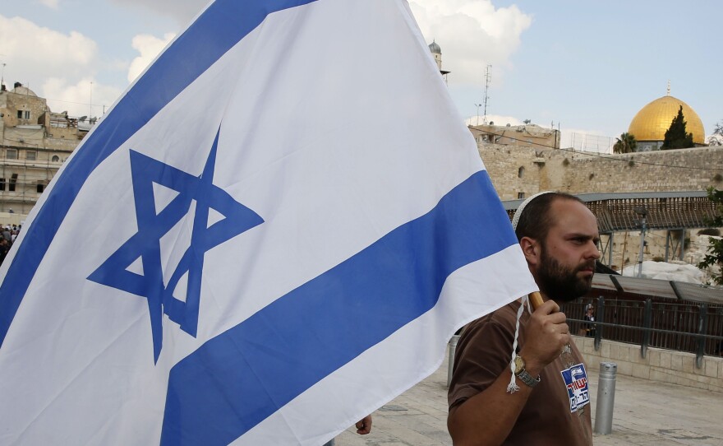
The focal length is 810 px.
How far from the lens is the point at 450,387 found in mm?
2158

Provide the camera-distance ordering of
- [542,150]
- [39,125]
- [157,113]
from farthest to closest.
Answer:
1. [39,125]
2. [542,150]
3. [157,113]

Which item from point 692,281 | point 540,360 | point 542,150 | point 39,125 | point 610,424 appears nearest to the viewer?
point 540,360

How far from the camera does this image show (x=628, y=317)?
12.1m

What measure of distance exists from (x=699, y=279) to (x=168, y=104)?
25.9 metres

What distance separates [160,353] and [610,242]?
86.9 ft

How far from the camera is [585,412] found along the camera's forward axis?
2.28m

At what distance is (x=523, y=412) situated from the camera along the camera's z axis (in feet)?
6.75

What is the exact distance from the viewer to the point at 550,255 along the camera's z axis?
2275mm

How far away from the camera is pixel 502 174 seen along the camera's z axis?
166 ft

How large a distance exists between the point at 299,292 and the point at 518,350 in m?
0.58

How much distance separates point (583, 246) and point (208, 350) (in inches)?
42.1

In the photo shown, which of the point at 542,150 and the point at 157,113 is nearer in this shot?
the point at 157,113

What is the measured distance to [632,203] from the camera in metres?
30.7

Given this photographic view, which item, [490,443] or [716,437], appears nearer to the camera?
[490,443]

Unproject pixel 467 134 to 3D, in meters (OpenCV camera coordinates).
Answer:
(0.27, -0.23, 2.10)

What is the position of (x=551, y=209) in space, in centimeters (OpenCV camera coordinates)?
(54, -4, 231)

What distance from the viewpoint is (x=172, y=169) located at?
2256 millimetres

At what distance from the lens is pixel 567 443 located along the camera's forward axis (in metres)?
2.08

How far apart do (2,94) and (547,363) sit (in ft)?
231

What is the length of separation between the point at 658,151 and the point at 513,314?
44.4m

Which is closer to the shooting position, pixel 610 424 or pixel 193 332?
pixel 193 332

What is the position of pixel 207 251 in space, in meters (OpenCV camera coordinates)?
(-0.38, 0.07, 2.02)
